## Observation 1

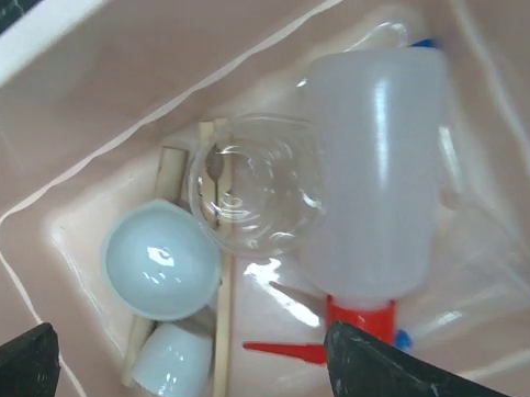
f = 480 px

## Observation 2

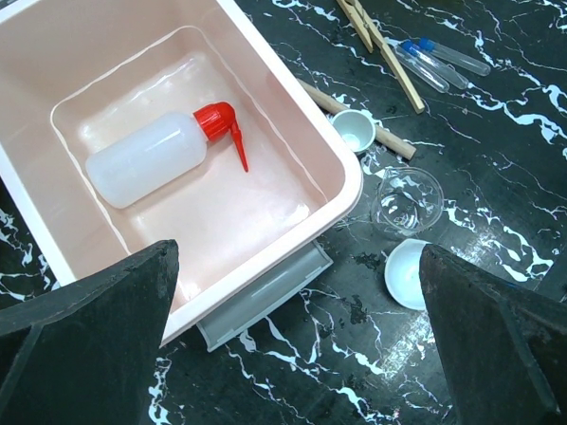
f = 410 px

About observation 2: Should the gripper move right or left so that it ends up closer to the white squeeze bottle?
Left.
